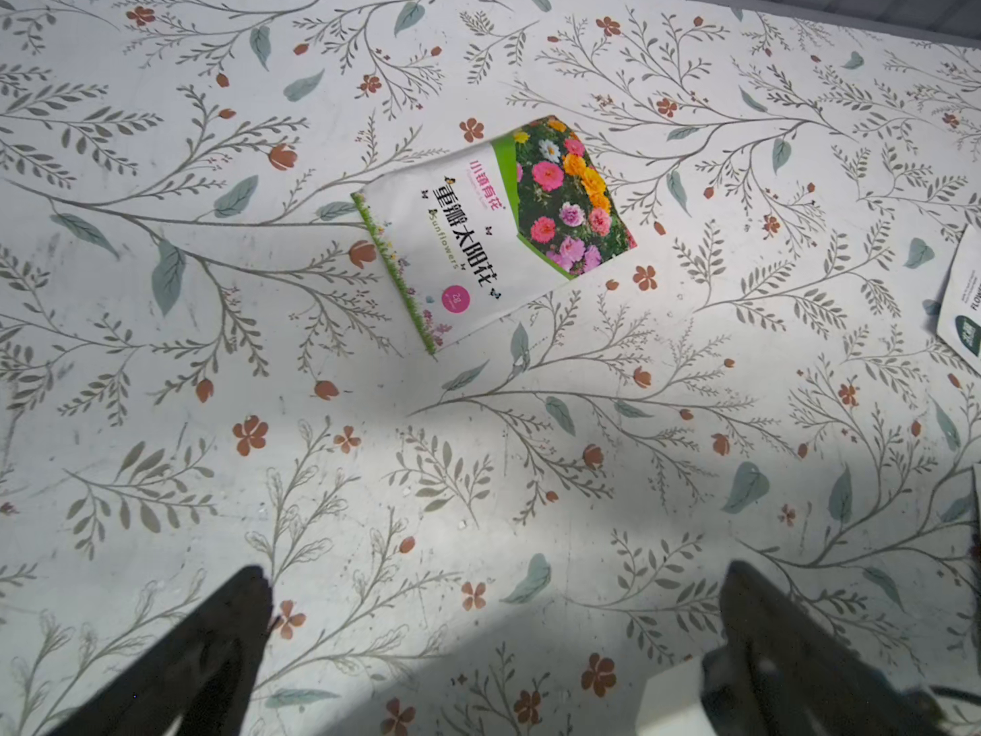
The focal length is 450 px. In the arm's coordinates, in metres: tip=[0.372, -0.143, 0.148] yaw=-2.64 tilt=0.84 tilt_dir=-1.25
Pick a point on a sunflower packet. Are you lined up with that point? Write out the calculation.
Sunflower packet: at (490, 223)
Going straight down, the gripper lands at: (434, 543)
Offset right in the picture ≈ 0.026 m
Offset up in the picture ≈ 0.167 m
Picture right, in the arm's axes = (cos(yaw), sin(yaw)) = (cos(-2.64), sin(-2.64)) = (-0.877, -0.481)
Picture up, in the arm's axes = (-sin(yaw), cos(yaw)) = (0.481, -0.877)
Move = offset right × picture right + offset up × picture up = 0.026 × (-0.877, -0.481) + 0.167 × (0.481, -0.877) = (0.058, -0.159) m
Target = tip + move = (0.372, -0.143) + (0.058, -0.159) = (0.430, -0.302) m
Distance to move = √(0.058² + (-0.159)²) = 0.169 m
Lined up (within 0.02 m)? 0.169 ≥ 0.02, so no
